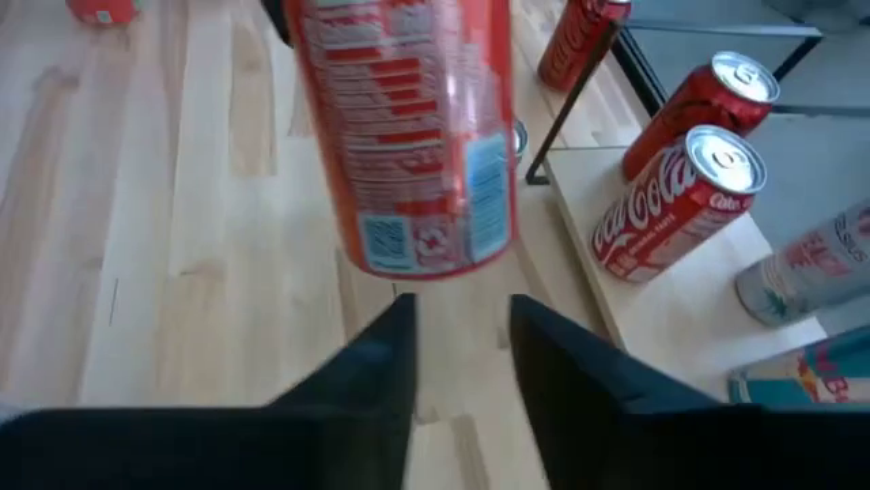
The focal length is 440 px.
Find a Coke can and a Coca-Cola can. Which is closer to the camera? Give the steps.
Coke can: at (405, 59), depth ≈ 11.1 cm
Coca-Cola can: at (696, 188), depth ≈ 27.0 cm
Depths: 11.1 < 27.0
Closer: Coke can
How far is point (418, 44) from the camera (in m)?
0.110
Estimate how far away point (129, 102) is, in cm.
41.9
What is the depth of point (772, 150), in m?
2.002
